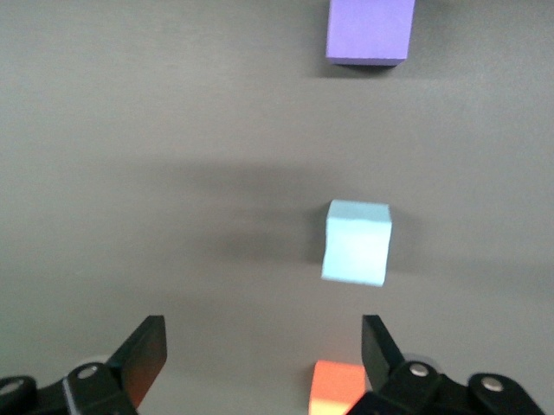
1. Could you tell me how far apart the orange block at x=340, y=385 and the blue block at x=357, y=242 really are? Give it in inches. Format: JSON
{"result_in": 7.9}
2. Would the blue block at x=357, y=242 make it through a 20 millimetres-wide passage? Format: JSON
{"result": false}
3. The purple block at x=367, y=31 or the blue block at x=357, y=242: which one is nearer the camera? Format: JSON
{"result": "purple block"}
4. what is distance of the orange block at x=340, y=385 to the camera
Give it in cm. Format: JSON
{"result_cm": 39.8}
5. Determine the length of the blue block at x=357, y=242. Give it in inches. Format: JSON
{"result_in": 3.3}
